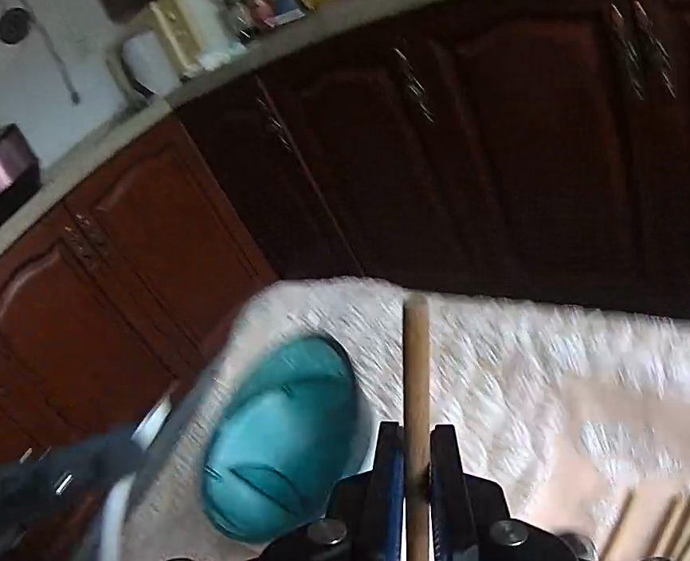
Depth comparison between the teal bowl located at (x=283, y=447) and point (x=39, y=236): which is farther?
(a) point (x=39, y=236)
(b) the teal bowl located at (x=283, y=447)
a
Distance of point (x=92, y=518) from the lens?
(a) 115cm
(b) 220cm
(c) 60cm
a
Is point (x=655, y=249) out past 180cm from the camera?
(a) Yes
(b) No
b
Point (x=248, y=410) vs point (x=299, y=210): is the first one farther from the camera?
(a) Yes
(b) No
b
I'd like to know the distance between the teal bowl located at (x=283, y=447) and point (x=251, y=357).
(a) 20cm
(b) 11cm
a
